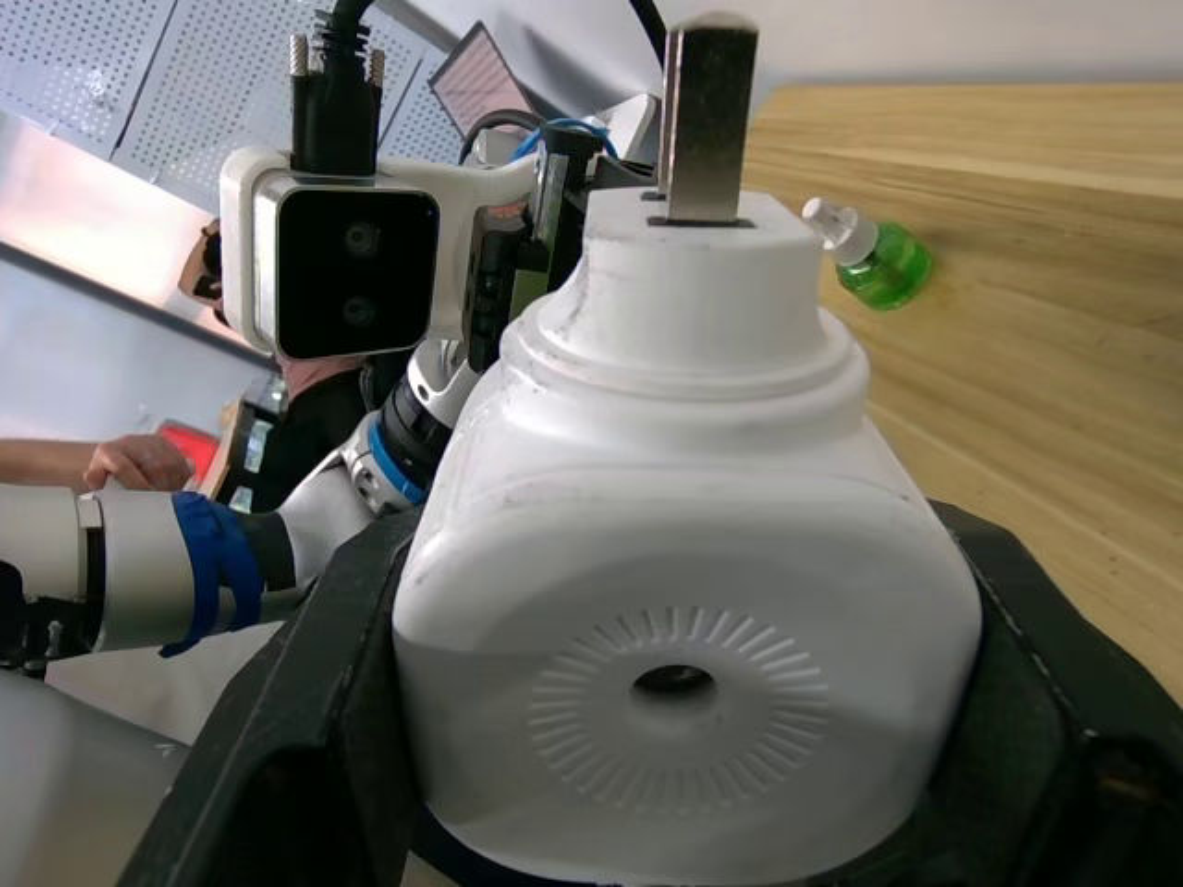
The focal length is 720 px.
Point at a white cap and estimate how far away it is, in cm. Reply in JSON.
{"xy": [847, 231], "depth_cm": 38.0}
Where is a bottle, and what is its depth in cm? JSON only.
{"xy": [884, 267], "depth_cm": 39.2}
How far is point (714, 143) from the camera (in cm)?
6.7
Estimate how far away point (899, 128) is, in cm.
46.3
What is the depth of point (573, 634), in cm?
6.6
